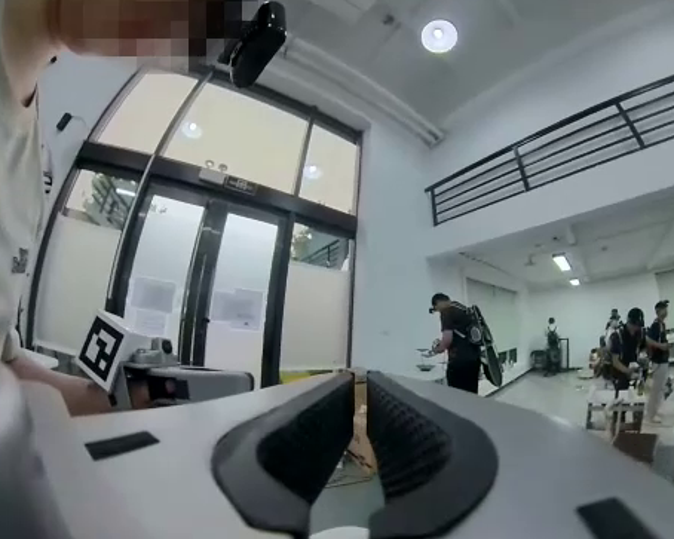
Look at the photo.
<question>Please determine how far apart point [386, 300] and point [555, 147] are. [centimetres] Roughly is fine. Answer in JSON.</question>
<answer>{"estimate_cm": 309}</answer>
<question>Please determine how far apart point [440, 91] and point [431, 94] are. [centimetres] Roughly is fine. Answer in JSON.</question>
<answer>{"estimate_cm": 18}</answer>
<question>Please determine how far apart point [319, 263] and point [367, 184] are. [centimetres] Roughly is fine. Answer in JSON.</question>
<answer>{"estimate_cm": 139}</answer>
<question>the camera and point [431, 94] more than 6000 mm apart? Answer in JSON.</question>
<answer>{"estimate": false}</answer>
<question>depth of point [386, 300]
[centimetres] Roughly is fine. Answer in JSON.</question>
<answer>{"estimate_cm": 293}</answer>
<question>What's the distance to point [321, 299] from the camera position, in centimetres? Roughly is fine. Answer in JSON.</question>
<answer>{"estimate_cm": 286}</answer>
